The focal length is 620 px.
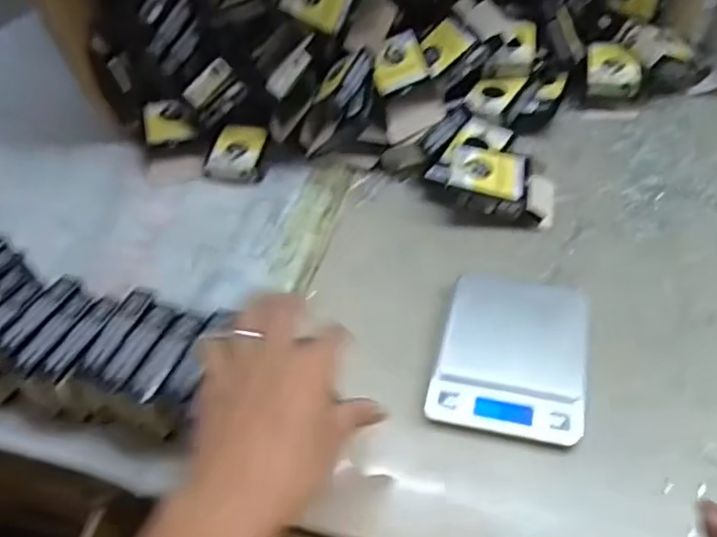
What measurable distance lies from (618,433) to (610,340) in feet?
0.251

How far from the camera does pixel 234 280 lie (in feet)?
1.736

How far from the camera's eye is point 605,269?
0.510 metres

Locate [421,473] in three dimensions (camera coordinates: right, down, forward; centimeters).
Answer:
(4.2, 13.6, 41.3)

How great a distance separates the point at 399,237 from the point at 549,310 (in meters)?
0.151

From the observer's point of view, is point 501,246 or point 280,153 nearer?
point 501,246

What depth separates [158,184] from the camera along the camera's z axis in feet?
2.020

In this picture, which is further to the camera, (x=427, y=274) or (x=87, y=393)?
(x=427, y=274)

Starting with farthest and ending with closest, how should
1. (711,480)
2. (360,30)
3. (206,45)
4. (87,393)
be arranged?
(206,45) > (360,30) > (87,393) > (711,480)

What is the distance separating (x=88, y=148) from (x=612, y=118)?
1.795ft

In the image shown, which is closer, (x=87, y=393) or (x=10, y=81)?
(x=87, y=393)

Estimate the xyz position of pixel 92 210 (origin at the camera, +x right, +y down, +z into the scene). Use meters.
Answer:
(-0.246, -0.054, 0.592)

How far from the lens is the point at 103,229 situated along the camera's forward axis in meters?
0.576

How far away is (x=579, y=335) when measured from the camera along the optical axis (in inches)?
17.88

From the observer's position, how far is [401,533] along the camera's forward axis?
1.267ft

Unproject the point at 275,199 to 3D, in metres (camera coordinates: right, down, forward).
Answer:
(-0.079, -0.066, 0.599)

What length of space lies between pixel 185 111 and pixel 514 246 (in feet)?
1.209

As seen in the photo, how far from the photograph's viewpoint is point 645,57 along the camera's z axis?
2.008 ft

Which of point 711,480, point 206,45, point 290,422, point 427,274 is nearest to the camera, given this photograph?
point 290,422

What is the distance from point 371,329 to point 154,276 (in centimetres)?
19.2

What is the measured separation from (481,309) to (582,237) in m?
0.131

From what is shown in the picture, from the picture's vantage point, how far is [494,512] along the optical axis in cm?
39.6

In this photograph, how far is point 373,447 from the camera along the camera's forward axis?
41.6 centimetres
